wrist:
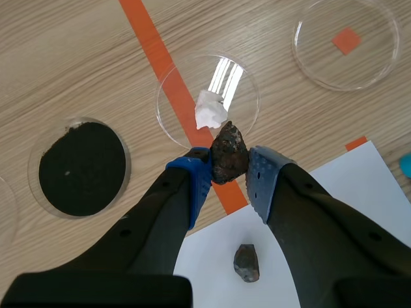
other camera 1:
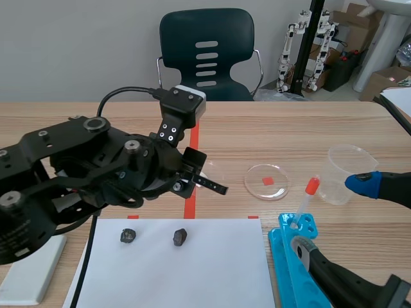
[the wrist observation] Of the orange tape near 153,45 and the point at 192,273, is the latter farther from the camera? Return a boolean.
false
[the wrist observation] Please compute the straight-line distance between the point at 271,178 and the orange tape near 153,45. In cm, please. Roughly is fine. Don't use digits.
nineteen centimetres
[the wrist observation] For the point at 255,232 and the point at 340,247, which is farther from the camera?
the point at 255,232
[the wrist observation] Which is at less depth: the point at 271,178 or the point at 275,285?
the point at 271,178
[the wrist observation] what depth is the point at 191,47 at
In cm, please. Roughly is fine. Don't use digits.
twenty-four centimetres
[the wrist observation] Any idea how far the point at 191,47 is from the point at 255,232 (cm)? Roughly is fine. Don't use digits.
eighteen centimetres
